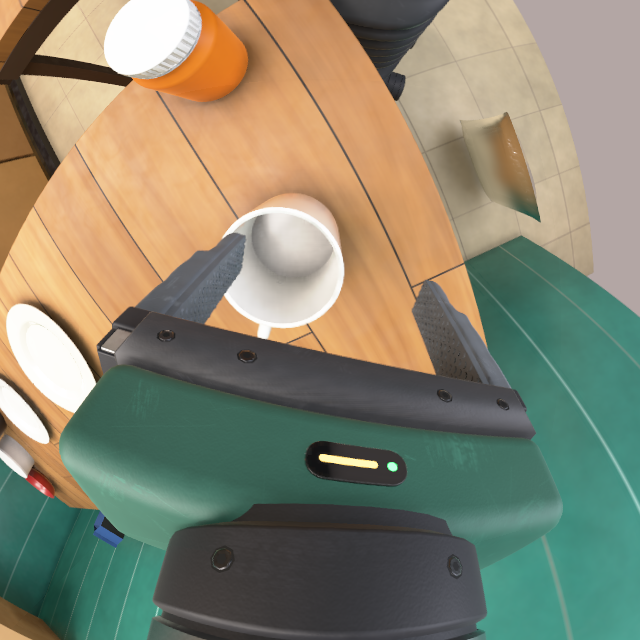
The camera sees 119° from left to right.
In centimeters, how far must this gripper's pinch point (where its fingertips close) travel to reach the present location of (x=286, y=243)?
14.7

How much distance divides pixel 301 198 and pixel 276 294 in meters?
0.095

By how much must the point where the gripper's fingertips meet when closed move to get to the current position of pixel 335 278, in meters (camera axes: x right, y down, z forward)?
(0.005, -0.006, 0.066)

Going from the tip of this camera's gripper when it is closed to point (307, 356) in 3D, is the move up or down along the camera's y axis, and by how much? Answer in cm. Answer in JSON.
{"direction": "down", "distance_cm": 3.7}

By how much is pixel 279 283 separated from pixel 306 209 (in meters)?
0.110

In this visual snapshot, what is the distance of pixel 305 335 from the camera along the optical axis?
0.379m

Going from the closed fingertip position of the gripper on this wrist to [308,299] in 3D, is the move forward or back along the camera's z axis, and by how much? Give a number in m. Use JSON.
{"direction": "forward", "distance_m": 0.096}

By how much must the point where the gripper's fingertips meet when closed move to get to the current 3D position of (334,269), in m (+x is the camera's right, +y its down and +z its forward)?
(0.005, -0.017, 0.085)

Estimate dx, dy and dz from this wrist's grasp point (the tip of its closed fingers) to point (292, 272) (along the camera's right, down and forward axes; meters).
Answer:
(-0.038, -0.024, 0.147)

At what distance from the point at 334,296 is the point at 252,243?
12.9 centimetres

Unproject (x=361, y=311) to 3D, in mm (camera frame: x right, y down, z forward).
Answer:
(49, -10, 359)

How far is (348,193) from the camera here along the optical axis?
0.290 m

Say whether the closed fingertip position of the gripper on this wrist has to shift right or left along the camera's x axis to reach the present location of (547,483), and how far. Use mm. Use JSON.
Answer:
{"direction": "right", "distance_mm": 46}

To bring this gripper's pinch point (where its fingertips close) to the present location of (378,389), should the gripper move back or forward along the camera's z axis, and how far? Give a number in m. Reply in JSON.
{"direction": "back", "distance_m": 0.113}

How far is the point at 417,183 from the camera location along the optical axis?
0.918ft

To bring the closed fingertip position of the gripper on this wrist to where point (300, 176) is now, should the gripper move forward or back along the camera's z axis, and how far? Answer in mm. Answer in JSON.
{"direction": "forward", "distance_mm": 99}

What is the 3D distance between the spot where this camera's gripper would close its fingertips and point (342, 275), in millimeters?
47

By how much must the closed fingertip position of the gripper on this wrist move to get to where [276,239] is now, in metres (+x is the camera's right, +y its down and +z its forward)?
(-0.053, -0.056, 0.128)

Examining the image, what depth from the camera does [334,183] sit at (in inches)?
11.23

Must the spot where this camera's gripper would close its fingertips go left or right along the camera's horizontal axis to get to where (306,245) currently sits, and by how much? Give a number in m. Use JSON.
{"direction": "left", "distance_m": 0.022}
